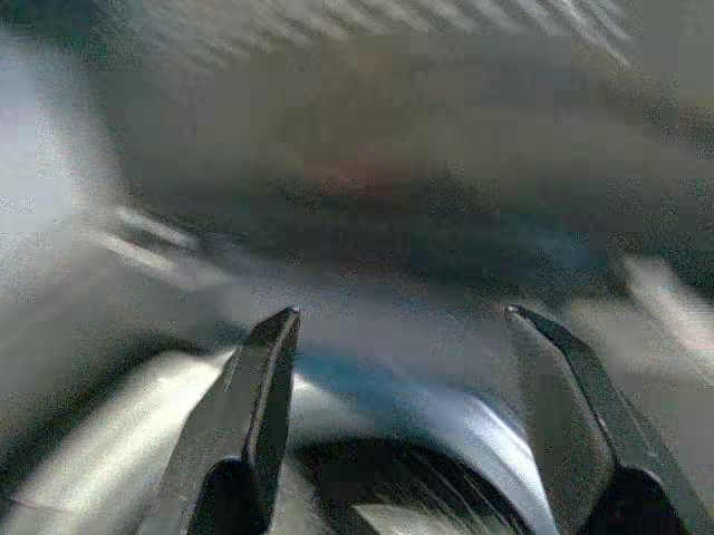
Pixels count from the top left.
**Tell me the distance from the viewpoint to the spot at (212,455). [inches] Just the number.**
2.7

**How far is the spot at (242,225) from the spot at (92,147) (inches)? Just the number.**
5.6

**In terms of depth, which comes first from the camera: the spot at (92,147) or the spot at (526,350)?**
spot at (526,350)

